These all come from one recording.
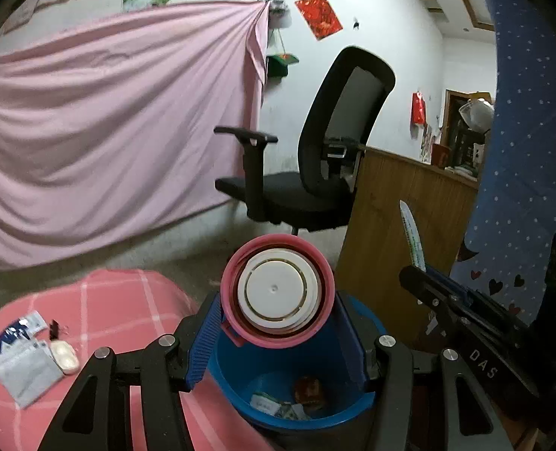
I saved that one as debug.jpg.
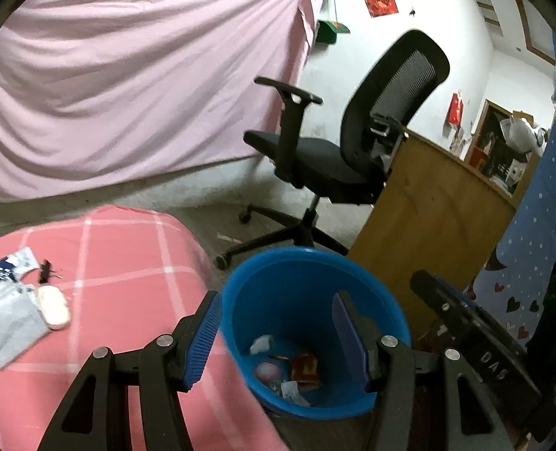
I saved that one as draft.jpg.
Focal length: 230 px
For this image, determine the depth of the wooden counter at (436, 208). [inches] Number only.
19.4

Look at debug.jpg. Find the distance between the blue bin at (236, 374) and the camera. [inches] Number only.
14.5

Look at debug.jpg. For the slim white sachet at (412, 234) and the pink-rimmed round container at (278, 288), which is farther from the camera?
slim white sachet

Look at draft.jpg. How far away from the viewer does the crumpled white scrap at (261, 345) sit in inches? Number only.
17.7

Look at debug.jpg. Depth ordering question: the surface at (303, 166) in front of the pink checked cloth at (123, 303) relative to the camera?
No.

